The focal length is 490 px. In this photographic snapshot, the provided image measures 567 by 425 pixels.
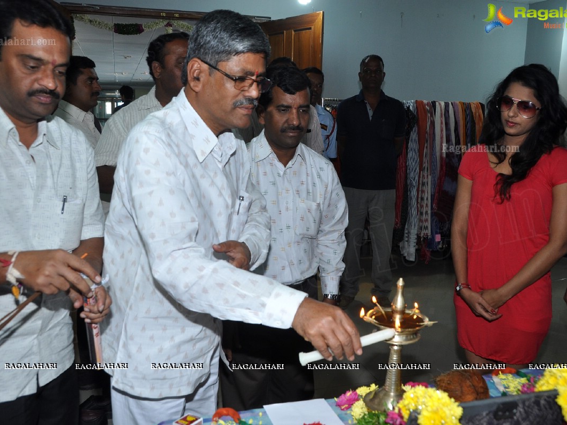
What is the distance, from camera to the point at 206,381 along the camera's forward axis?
1.73m

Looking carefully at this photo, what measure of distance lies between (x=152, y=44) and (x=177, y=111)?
176 cm

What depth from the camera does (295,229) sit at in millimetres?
2343

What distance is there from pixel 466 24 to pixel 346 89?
2.21m

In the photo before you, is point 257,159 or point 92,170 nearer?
point 92,170

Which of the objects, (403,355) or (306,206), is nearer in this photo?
(306,206)

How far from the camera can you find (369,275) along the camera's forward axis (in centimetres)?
553

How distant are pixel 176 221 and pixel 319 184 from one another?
1.25 metres

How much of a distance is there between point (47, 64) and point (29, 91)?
96 millimetres

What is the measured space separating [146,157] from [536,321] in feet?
5.79

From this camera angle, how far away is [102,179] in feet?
8.72

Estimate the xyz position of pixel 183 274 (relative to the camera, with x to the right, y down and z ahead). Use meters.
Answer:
(-0.24, 0.15, 1.19)

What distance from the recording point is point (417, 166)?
5.44 metres

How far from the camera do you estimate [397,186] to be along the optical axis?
216 inches

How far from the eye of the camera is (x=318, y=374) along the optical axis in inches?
131

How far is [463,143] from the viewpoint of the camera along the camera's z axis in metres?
5.69

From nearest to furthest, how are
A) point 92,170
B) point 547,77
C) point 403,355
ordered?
point 92,170, point 547,77, point 403,355

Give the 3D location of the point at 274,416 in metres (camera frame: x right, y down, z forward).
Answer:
(-0.02, 0.56, 1.34)

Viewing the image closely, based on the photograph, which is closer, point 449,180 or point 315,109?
point 315,109

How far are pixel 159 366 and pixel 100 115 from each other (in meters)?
28.7

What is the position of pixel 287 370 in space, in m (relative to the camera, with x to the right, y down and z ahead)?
(0.02, 0.77, 2.40)

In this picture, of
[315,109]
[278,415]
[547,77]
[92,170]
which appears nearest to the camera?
[278,415]

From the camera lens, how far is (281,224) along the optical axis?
2340 millimetres
